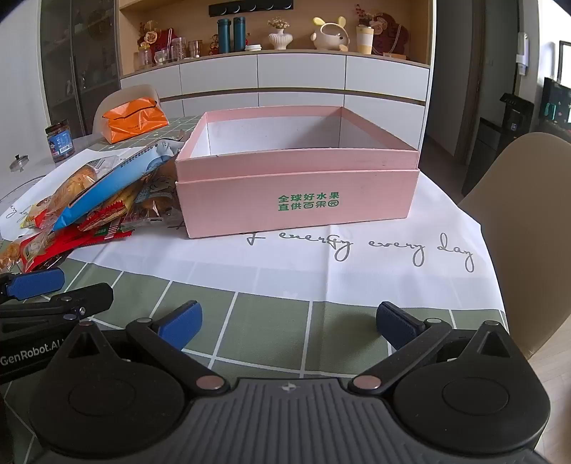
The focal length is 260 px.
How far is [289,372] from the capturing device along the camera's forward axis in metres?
0.125

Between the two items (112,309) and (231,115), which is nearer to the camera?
(112,309)

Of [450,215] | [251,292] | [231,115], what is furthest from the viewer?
[231,115]

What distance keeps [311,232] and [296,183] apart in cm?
4.4

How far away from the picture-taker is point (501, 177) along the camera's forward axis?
48.1 cm

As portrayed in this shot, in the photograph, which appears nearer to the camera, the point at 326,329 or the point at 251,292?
the point at 326,329

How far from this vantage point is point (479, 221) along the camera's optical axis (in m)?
0.542

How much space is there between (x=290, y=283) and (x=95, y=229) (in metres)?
0.196

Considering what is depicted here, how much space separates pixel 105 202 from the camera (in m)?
0.181

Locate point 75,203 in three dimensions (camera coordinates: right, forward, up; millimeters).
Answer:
(-169, 159, 29)

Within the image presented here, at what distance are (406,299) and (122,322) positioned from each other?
0.186 m

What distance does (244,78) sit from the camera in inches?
43.66

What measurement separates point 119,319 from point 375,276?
0.177 m

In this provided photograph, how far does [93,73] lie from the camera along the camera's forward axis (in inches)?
49.19

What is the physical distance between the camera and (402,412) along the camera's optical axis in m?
0.041

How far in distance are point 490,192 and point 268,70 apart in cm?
107.4

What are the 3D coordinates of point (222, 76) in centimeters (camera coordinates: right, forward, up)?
(-32.7, 111.0, 81.1)

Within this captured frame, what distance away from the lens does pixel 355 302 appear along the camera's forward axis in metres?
0.161

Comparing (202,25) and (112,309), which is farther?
(202,25)

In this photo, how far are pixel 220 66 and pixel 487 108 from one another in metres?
2.677

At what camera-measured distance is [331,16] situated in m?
1.042

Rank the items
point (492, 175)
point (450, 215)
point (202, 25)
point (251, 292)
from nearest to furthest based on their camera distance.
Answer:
point (251, 292), point (450, 215), point (492, 175), point (202, 25)

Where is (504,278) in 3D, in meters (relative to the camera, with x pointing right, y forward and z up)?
(0.499, 0.462, -0.089)
